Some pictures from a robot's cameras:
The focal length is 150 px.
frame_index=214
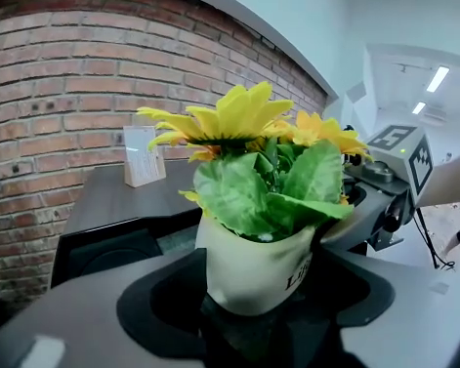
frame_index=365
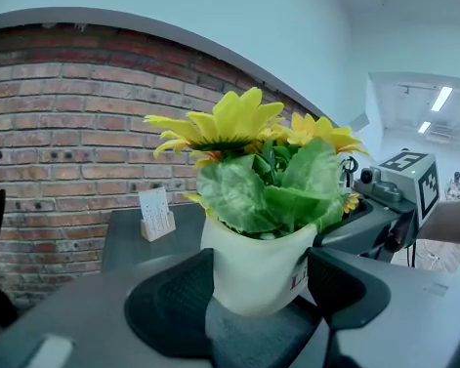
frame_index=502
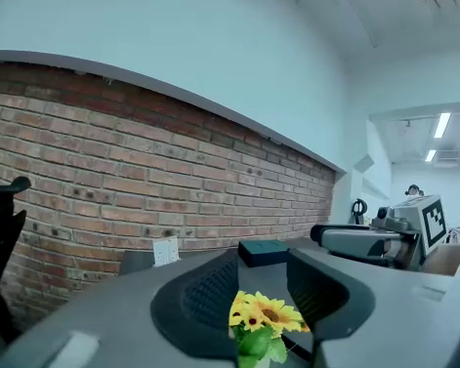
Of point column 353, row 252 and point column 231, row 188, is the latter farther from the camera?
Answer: Yes.
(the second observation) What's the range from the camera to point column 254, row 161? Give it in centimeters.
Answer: 8.3 cm.
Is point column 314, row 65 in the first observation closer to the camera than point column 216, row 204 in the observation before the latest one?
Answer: No.
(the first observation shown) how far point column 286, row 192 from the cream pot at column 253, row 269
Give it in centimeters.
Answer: 4.8 cm.
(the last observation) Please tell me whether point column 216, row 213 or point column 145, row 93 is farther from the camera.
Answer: Point column 216, row 213.
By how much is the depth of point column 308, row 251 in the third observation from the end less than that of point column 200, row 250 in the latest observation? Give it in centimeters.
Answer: 66.2 cm.
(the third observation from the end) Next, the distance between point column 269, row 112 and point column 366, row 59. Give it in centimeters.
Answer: 195.8 cm.
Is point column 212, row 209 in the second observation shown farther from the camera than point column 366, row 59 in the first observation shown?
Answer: No.
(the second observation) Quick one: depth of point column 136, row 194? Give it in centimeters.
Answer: 57.3 cm.
